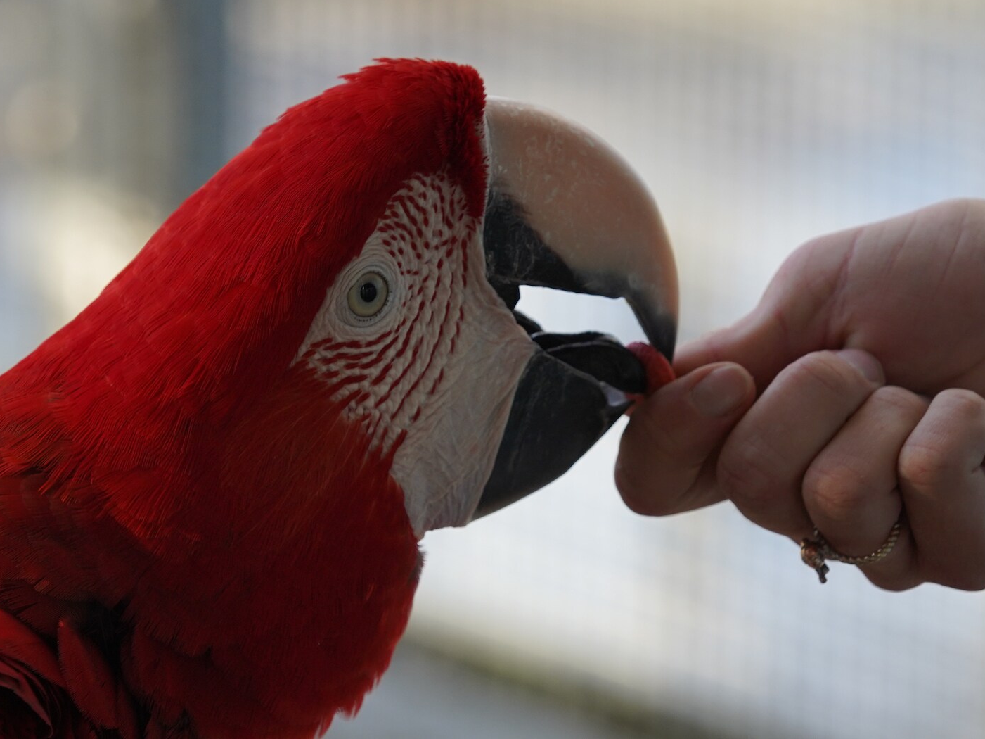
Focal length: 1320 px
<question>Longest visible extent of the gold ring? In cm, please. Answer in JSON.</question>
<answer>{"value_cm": 1.9}</answer>
